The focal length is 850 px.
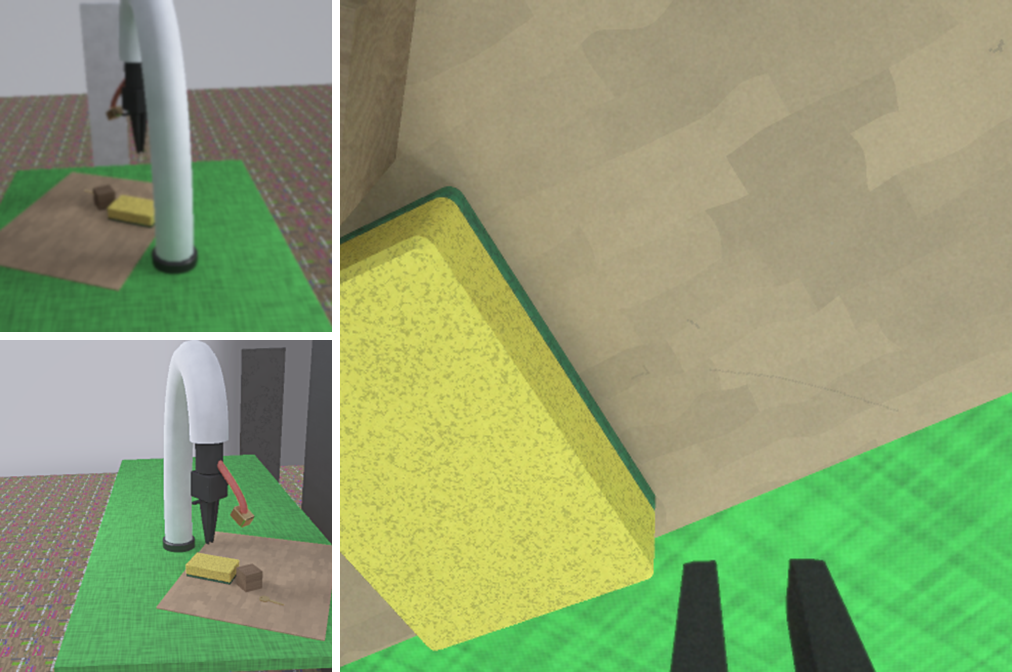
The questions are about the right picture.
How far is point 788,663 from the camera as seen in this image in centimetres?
29.1

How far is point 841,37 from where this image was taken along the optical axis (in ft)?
0.601

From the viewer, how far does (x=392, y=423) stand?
197 millimetres

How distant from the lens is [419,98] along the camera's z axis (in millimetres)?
190

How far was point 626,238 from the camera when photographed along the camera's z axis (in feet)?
0.680

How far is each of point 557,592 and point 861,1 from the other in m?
0.161

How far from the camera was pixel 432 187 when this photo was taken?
0.657 feet

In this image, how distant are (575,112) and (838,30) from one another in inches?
2.36

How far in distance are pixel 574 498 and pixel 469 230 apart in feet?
0.228

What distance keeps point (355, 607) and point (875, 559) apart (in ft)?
0.546

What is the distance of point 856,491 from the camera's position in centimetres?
25.2

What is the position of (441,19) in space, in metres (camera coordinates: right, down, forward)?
(-0.050, -0.067, 0.181)

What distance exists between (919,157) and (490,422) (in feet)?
0.381

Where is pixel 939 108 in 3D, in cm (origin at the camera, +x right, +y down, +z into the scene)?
(5.9, -5.1, 19.1)

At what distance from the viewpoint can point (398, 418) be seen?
0.196m

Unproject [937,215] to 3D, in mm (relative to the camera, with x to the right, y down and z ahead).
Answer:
(62, -29, 204)

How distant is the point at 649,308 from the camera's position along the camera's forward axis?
0.713ft
